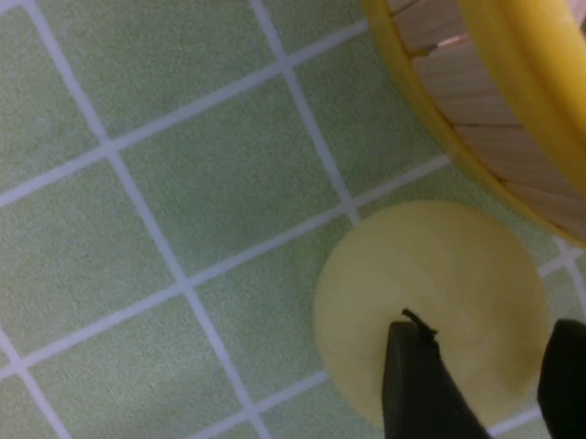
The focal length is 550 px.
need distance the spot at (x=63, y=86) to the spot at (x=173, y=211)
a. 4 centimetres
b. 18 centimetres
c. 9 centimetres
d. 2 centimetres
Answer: a.
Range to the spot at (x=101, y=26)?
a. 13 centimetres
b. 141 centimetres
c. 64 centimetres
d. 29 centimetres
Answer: a.
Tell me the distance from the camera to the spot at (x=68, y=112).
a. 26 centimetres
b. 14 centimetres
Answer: b.
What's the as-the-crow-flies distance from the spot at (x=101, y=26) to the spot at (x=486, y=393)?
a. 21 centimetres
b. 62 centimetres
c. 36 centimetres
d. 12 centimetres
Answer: d.
